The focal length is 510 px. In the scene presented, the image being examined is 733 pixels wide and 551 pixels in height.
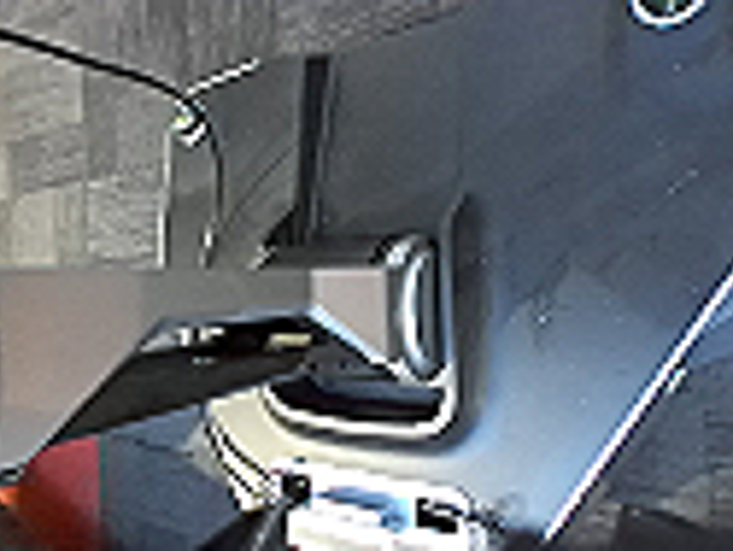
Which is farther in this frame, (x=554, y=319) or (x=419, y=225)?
(x=419, y=225)

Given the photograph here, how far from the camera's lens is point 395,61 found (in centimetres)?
57.8

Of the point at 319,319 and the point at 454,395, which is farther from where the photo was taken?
the point at 454,395

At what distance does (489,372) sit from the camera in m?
0.444

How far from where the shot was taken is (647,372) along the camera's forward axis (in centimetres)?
38.4

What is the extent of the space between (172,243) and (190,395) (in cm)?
45.3

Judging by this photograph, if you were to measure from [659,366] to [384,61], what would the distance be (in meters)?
0.423

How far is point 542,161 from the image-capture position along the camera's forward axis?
1.446ft

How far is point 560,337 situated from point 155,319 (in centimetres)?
31.7

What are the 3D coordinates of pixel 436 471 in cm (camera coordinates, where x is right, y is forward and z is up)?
(6.3, 45.8, -17.6)

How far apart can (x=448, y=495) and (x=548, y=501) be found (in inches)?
3.35

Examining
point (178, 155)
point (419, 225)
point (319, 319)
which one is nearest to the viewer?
point (319, 319)

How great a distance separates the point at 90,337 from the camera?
0.206m

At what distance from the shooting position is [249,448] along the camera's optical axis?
572 mm

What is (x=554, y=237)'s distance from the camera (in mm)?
429

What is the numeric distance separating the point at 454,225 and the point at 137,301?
300 mm

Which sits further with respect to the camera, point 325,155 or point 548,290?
point 325,155

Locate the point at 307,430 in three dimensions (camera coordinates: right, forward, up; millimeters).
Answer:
(-61, 529, -161)

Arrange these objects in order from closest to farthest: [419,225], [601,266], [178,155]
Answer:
[601,266], [419,225], [178,155]

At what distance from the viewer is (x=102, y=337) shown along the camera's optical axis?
210mm

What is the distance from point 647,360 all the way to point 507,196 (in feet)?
0.570

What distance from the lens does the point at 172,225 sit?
677mm

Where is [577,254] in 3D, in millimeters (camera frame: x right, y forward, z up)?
(172, 418, 17)
